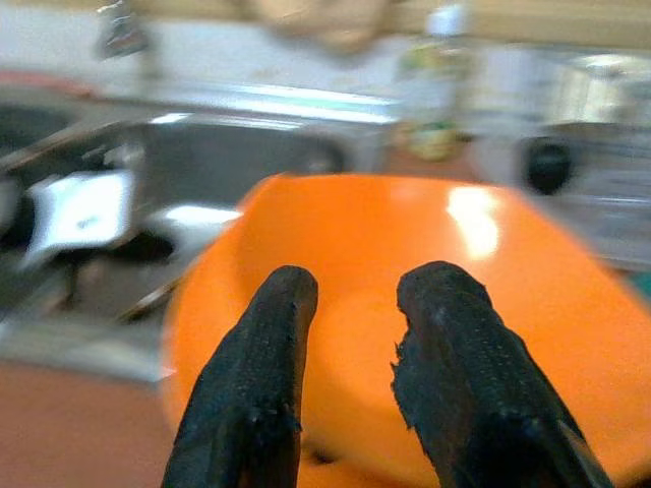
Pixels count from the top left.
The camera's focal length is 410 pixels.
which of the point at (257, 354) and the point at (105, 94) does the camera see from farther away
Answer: the point at (105, 94)
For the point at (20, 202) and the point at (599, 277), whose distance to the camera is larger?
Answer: the point at (20, 202)
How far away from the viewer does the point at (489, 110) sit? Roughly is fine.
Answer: approx. 55cm
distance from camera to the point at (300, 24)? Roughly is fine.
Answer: approx. 54cm
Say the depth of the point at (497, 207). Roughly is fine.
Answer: approx. 25cm
